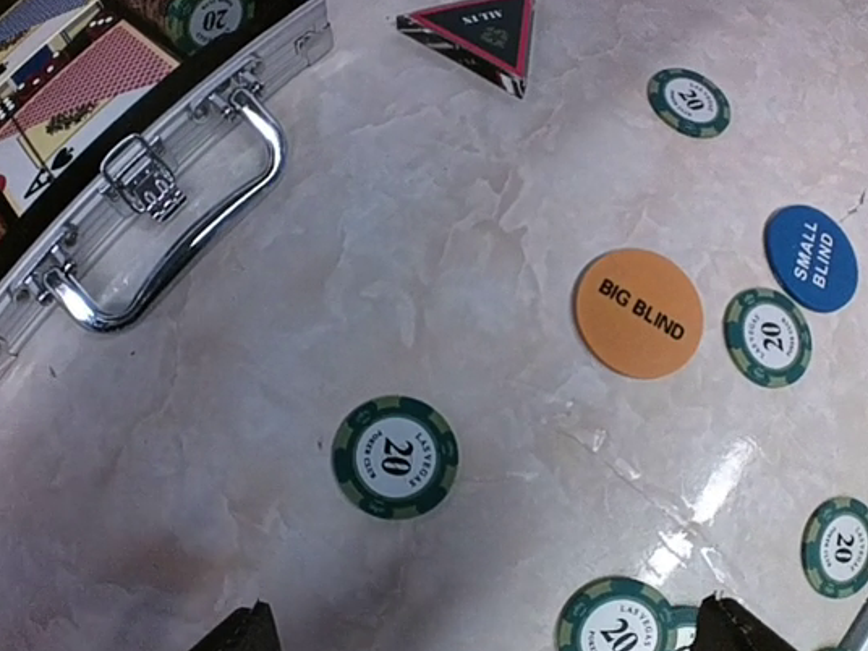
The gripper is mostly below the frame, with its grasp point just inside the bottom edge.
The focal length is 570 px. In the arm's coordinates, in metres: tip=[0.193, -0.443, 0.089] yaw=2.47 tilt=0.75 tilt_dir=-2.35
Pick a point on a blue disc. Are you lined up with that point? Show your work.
Blue disc: pixel (810, 258)
Spot straight below the gripper: (460, 587)
Offset right in the picture ≈ 0.148 m
Offset up in the picture ≈ 0.118 m
Picture right, in the arm's axes = (cos(yaw), sin(yaw)) = (cos(2.47), sin(2.47)) = (-0.783, 0.622)
Picture up, in the arm's axes = (-sin(yaw), cos(yaw)) = (-0.622, -0.783)
Move = offset right · picture right + offset up · picture up = 0.148 · (-0.783, 0.622) + 0.118 · (-0.622, -0.783) = (-0.189, 0.000) m
Target = tip + move = (0.193, -0.443) + (-0.189, 0.000) = (0.004, -0.443) m
Distance to move = √((-0.189)² + 0.000²) = 0.189 m
Lined up (within 0.02 m)? 0.189 ≥ 0.02, so no
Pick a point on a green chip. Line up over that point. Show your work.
Green chip: pixel (395, 457)
Spot straight below the gripper: (460, 587)
Offset right in the picture ≈ -0.021 m
Offset up in the picture ≈ 0.042 m
Picture right, in the arm's axes = (cos(yaw), sin(yaw)) = (cos(2.47), sin(2.47)) = (-0.783, 0.622)
Picture up, in the arm's axes = (-sin(yaw), cos(yaw)) = (-0.622, -0.783)
Move = offset right · picture right + offset up · picture up = -0.021 · (-0.783, 0.622) + 0.042 · (-0.622, -0.783) = (-0.010, -0.046) m
Target = tip + move = (0.193, -0.443) + (-0.010, -0.046) = (0.183, -0.489) m
Distance to move = √((-0.010)² + (-0.046)²) = 0.047 m
Already lined up (within 0.02 m)? 0.047 ≥ 0.02, so no
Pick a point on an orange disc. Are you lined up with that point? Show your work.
Orange disc: pixel (638, 313)
Spot straight below the gripper: (460, 587)
Offset right in the picture ≈ 0.064 m
Offset up in the picture ≈ 0.090 m
Picture right, in the arm's axes = (cos(yaw), sin(yaw)) = (cos(2.47), sin(2.47)) = (-0.783, 0.622)
Picture up, in the arm's axes = (-sin(yaw), cos(yaw)) = (-0.622, -0.783)
Move = offset right · picture right + offset up · picture up = 0.064 · (-0.783, 0.622) + 0.090 · (-0.622, -0.783) = (-0.106, -0.031) m
Target = tip + move = (0.193, -0.443) + (-0.106, -0.031) = (0.087, -0.474) m
Distance to move = √((-0.106)² + (-0.031)²) = 0.110 m
Lined up (within 0.02 m)? 0.110 ≥ 0.02, so no
